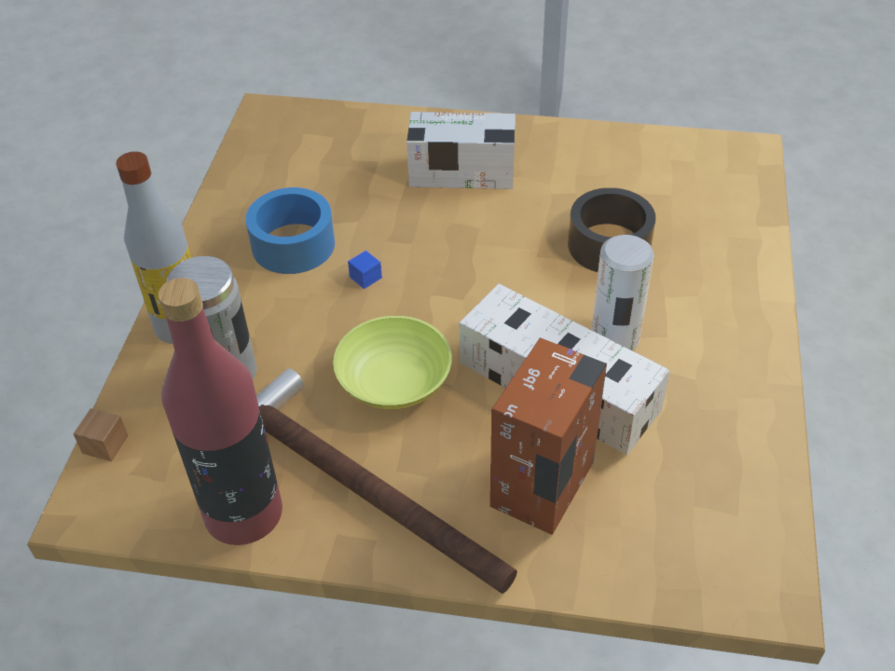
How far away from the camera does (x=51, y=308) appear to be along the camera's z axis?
2.50 m

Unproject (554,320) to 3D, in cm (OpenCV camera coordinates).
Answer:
(11.0, -1.6, 110.0)

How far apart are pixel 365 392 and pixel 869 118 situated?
90.43 inches

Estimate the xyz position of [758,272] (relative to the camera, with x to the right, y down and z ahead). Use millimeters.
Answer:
(360, -73, 1233)

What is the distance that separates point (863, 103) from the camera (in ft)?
9.77

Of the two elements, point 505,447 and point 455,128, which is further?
point 455,128

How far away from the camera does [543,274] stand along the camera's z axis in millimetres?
1238

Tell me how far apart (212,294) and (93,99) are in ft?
7.51

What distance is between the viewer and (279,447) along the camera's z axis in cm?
107.8

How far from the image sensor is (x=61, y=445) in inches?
87.94

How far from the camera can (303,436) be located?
105.6 cm

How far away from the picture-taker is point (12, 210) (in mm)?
2746

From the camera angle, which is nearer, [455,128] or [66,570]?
[455,128]

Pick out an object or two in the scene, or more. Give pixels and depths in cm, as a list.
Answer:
- cube (101, 434): 105.2 cm

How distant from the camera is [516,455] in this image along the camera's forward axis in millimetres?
942

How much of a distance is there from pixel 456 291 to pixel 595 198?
0.20 metres

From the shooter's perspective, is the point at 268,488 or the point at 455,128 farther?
the point at 455,128

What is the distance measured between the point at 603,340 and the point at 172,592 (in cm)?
123.6
